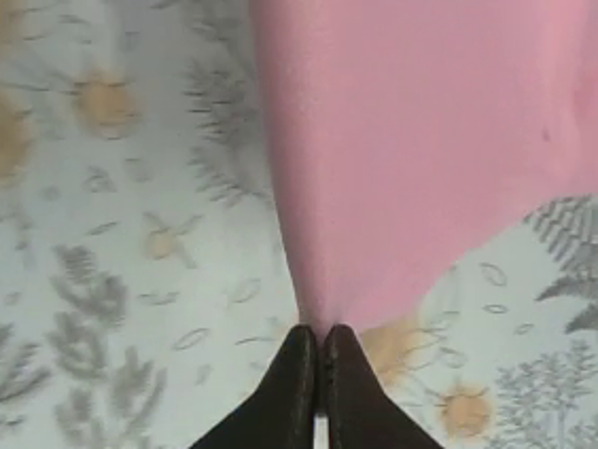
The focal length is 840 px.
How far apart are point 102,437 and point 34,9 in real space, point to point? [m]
Roughly 0.141 m
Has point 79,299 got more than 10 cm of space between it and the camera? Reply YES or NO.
YES
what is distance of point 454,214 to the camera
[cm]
Roughly 27.8 cm
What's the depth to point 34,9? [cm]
Roughly 24.8 cm
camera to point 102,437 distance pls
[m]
Roughly 0.285 m
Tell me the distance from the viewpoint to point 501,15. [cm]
Roughly 26.2 cm
